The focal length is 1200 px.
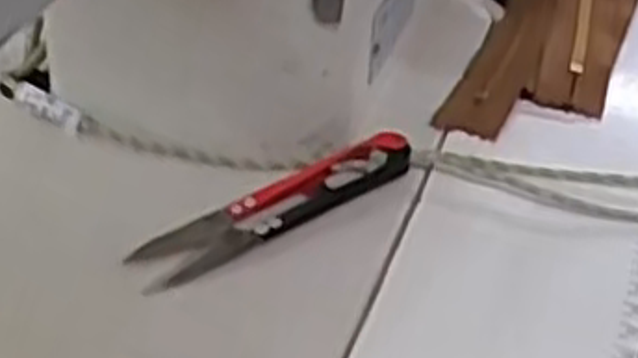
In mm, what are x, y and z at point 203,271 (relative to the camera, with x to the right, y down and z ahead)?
(-36, 29, 376)

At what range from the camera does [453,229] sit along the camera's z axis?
1.315 feet

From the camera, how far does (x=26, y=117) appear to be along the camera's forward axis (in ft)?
1.414

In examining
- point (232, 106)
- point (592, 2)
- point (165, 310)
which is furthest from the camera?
point (592, 2)

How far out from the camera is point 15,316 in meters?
0.364

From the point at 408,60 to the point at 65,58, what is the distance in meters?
0.130

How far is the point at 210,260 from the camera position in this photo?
380 mm

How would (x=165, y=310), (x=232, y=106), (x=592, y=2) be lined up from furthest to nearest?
(x=592, y=2)
(x=232, y=106)
(x=165, y=310)

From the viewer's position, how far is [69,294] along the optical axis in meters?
0.374

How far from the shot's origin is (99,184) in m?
0.412

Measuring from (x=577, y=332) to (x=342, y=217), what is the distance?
0.084 metres

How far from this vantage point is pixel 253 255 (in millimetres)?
381

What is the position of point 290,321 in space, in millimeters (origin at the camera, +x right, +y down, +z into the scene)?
(-9, 43, 361)

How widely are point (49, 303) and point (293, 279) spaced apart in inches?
2.99

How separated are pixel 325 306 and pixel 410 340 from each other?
2.7 cm

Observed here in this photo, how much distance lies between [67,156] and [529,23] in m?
0.191

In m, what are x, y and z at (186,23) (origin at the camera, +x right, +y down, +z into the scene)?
(-0.042, -0.050, 0.381)

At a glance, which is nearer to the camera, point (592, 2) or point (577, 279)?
point (577, 279)

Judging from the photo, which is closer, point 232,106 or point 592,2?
point 232,106

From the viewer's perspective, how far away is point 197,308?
0.365m

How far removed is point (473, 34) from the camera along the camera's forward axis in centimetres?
49.1

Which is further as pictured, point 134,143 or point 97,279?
point 134,143

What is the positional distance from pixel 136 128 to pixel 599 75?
0.181m
